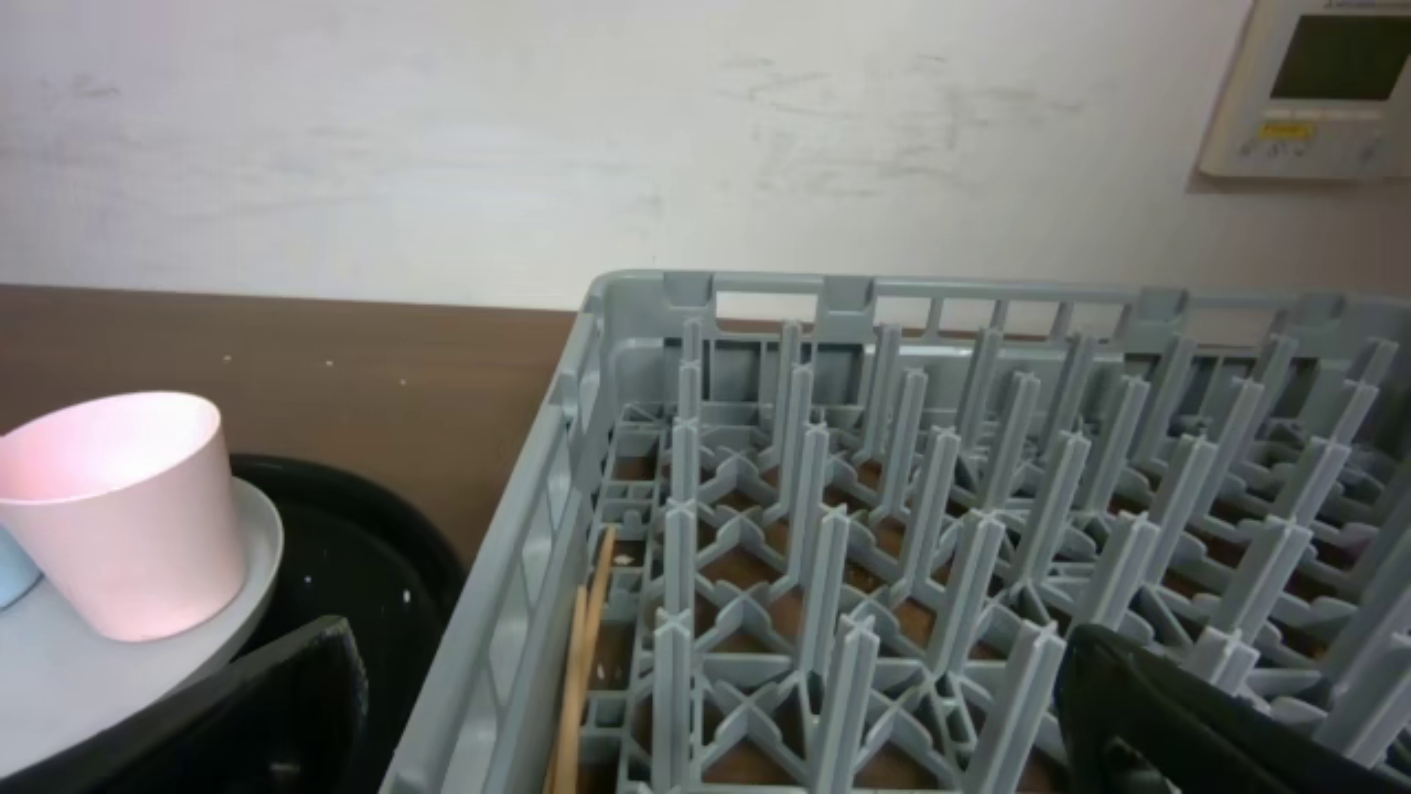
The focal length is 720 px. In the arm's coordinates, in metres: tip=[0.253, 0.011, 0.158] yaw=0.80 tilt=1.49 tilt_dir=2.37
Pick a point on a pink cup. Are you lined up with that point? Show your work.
Pink cup: pixel (115, 466)
Going straight down, the gripper lands: below the picture
Gap right in the picture ≈ -0.248 m
Gap up in the picture ≈ 0.180 m
Picture right, in the arm's axes = (cos(yaw), sin(yaw)) = (cos(0.80), sin(0.80)) = (0.697, 0.717)
Picture up, in the arm's axes = (-sin(yaw), cos(yaw)) = (-0.717, 0.697)
Move = gap right * picture right + gap up * picture up = -0.248 * (0.697, 0.717) + 0.180 * (-0.717, 0.697) = (-0.302, -0.052) m
New position = tip + move = (0.253, 0.011) + (-0.302, -0.052) = (-0.049, -0.041) m
Length of the move = sqrt((-0.302)^2 + (-0.052)^2) = 0.306 m
Lined up (within 0.02 m)? 0.306 >= 0.02, so no
